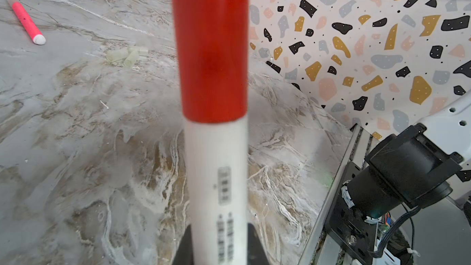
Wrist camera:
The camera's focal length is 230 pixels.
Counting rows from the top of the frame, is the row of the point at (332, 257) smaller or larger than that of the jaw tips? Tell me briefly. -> The row number is larger for the point at (332, 257).
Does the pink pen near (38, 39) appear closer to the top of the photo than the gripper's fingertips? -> Yes.
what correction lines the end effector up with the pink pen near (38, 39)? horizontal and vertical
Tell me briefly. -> 27.3 centimeters to the left and 2.0 centimeters up should do it.
